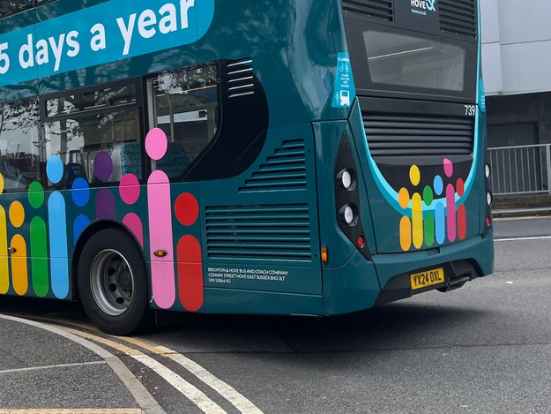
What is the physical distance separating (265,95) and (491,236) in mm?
2639

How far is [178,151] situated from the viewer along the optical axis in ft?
20.8

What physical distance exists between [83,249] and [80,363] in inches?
64.9

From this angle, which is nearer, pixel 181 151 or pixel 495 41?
pixel 181 151

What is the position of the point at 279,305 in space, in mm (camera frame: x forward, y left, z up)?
(5799, -18, -727)

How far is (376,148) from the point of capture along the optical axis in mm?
5840

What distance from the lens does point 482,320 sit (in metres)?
7.09

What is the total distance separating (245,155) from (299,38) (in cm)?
98

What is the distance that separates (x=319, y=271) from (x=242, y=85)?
59.6 inches

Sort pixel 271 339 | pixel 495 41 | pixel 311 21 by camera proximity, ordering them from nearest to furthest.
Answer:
pixel 311 21 < pixel 271 339 < pixel 495 41

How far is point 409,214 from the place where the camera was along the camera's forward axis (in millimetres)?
6116

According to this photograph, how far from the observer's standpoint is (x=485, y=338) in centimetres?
643

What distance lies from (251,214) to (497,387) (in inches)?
80.8

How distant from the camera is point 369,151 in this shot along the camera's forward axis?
5.76 m

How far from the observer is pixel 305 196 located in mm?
5609

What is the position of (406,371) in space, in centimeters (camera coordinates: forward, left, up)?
(559, -90, -113)

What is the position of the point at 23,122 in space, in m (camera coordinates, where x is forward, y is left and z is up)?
(7.72, 2.60, 0.87)

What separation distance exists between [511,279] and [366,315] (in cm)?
247

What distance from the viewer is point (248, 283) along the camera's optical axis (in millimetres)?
5961

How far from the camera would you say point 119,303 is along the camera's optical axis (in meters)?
7.24

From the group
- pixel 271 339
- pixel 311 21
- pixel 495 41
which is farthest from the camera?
pixel 495 41

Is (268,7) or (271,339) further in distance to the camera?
(271,339)

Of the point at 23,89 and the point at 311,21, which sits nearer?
the point at 311,21
